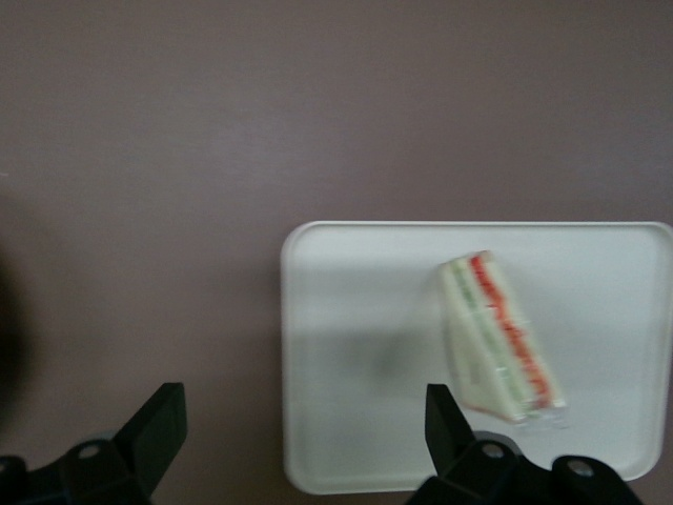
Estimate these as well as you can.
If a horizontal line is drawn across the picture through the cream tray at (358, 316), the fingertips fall below it.
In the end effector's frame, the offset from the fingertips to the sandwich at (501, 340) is 14.0 cm to the right, 3.8 cm down and 15.2 cm forward.
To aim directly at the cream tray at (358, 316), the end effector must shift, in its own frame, down.
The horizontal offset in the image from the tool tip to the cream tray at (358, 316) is 3.1 cm to the right.
